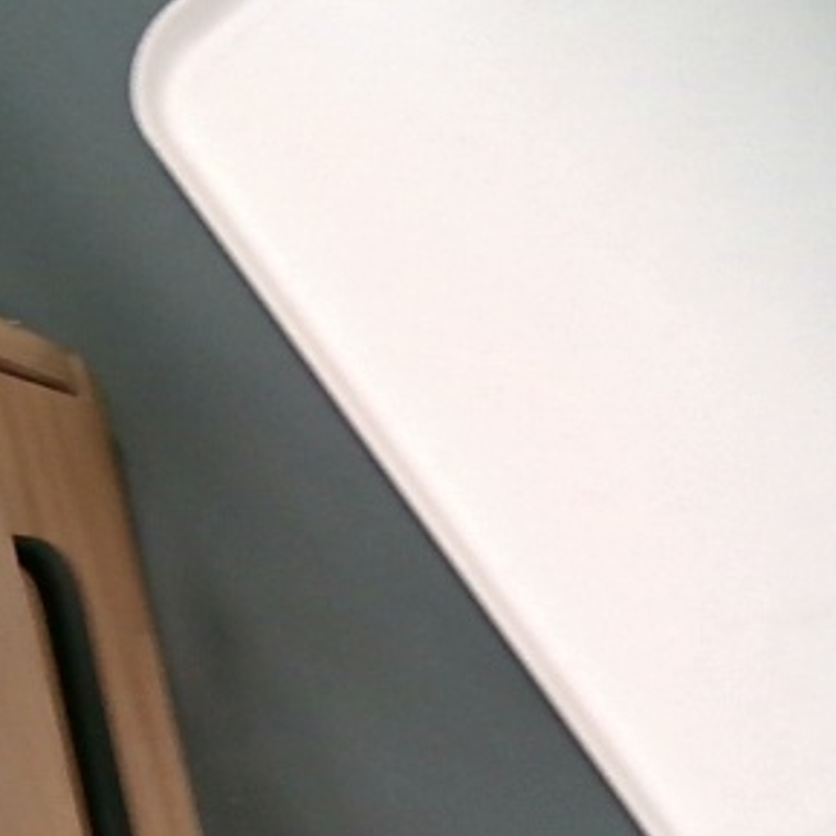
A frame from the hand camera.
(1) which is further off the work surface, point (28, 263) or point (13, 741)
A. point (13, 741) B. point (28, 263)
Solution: A.
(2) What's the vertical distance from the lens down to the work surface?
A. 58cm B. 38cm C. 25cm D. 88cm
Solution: B.
